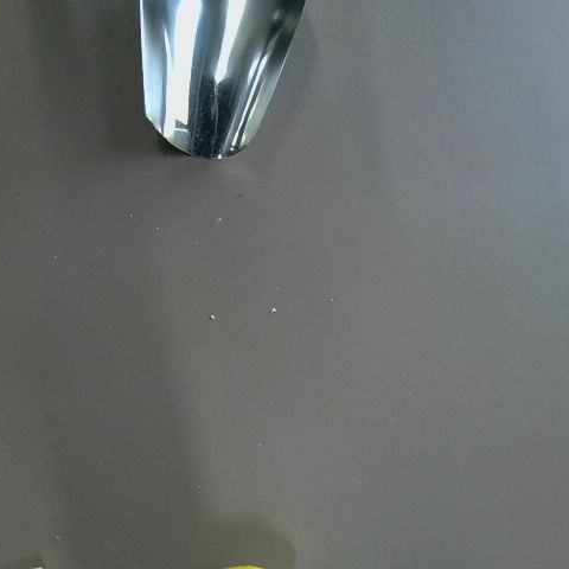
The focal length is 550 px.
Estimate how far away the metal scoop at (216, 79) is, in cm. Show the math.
Real size ≈ 8.0 cm
Edge pixels: (144, 79), (277, 79)
Size in pixels = 277 - 144 = 133 px
Distance = focal length * real size / size in pixels = 550 * 8.0 / 133 = 33.1 cm
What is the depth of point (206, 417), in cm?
35.4
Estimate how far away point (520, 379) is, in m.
0.362
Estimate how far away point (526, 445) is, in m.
0.362
